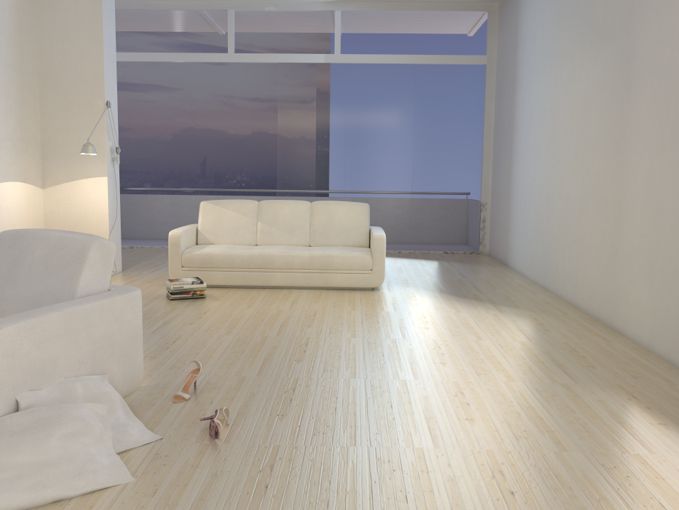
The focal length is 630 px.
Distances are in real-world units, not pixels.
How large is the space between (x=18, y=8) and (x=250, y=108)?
8834mm

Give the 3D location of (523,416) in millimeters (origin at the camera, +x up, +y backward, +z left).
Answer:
(-774, -3037, -882)

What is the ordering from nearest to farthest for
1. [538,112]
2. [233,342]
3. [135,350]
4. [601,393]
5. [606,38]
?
[135,350], [601,393], [233,342], [606,38], [538,112]

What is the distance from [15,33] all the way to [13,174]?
1.39 m

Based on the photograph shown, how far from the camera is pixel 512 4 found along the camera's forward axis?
808cm

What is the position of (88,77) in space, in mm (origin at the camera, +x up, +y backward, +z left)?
(1868, -6623, 2652)

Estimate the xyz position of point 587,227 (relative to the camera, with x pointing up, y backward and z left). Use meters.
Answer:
(0.23, -5.38, -2.12)

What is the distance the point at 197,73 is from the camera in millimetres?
14003

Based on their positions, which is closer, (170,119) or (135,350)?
(135,350)

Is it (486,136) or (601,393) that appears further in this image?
(486,136)

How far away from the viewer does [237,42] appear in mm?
14993

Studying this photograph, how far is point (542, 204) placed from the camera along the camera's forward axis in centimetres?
668

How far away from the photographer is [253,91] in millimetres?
14931

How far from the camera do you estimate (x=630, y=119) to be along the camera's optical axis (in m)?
4.57

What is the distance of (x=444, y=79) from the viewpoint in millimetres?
9064

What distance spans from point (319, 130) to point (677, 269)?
20.1 ft

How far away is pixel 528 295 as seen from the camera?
614 centimetres

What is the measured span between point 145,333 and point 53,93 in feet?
11.7

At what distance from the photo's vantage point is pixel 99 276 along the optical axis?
9.68 ft

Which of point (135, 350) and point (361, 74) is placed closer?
point (135, 350)

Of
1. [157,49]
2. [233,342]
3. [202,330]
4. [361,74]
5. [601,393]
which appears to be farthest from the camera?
[157,49]

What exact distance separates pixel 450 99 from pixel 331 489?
7.64 meters

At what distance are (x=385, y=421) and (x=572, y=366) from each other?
1.51 metres
